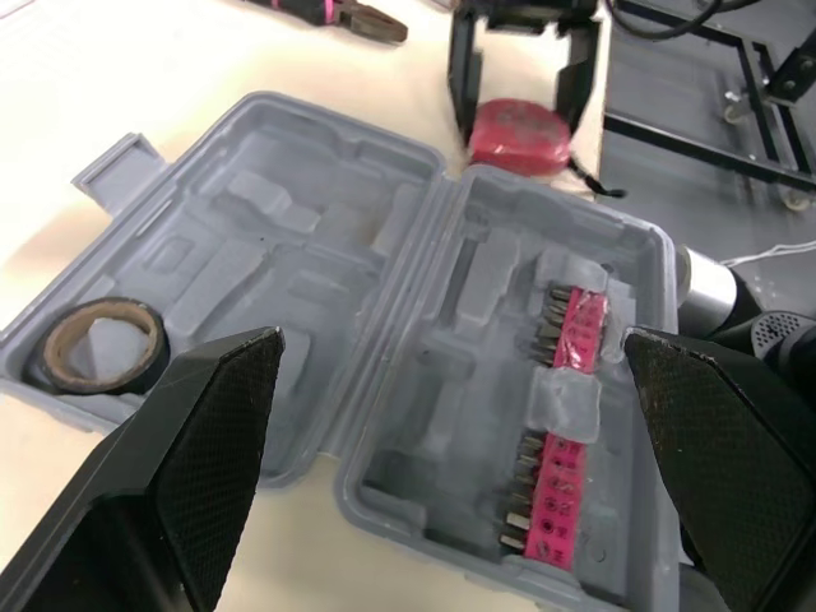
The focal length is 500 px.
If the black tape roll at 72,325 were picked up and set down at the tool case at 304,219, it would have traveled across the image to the right.
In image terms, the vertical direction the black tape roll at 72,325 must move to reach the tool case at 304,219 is up.
